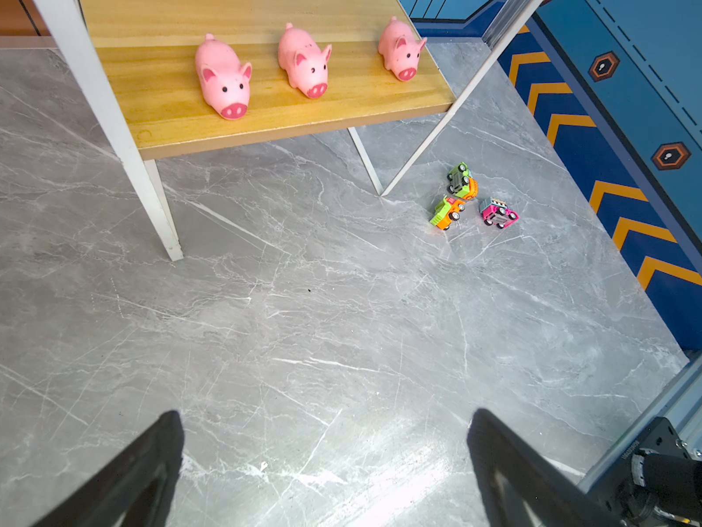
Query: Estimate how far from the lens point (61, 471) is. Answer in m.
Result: Its depth is about 0.225m.
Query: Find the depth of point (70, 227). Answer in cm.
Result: 27.8cm, roughly.
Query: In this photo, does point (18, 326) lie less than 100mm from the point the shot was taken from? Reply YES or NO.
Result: NO.
